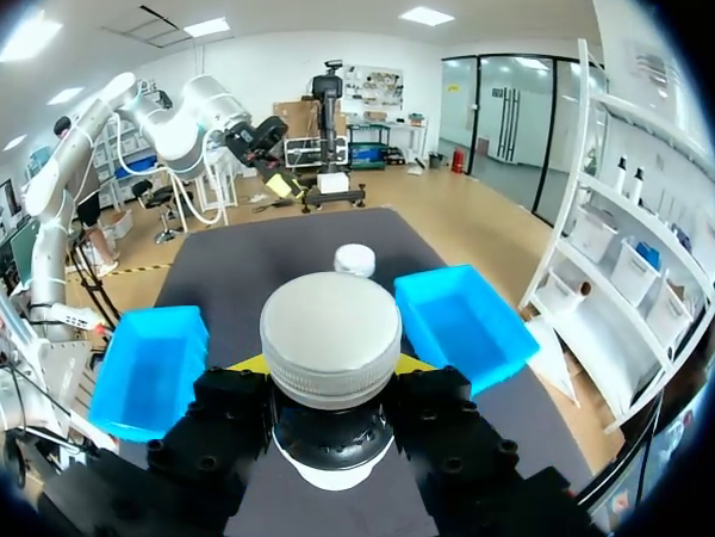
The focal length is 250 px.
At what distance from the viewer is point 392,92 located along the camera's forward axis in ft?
12.073

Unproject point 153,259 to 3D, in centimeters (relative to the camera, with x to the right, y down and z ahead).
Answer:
(-189.1, -6.6, 177.9)

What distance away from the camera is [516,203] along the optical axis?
3161 millimetres

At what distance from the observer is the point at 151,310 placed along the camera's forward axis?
1.043 ft

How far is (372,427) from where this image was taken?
84mm

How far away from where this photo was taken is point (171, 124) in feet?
1.185

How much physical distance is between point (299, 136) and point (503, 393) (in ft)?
13.263

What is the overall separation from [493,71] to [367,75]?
214.4cm

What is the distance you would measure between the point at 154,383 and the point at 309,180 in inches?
113.16

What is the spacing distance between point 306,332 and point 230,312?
1.415ft

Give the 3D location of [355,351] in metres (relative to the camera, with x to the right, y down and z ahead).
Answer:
(0.000, 0.023, 0.067)

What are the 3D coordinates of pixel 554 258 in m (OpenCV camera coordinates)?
(1.272, -0.052, 1.256)

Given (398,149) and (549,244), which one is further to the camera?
(398,149)

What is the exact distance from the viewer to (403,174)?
372.3 centimetres

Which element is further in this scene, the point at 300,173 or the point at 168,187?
the point at 300,173

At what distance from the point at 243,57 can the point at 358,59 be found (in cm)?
189.7

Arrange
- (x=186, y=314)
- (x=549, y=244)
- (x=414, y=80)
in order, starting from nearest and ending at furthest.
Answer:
(x=186, y=314) → (x=549, y=244) → (x=414, y=80)

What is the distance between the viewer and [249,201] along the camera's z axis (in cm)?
278.8

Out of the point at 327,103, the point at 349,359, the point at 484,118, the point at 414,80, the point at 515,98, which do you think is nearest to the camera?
the point at 349,359

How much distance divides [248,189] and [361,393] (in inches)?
139.84

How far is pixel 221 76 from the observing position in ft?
8.839

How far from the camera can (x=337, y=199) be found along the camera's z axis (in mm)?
2550
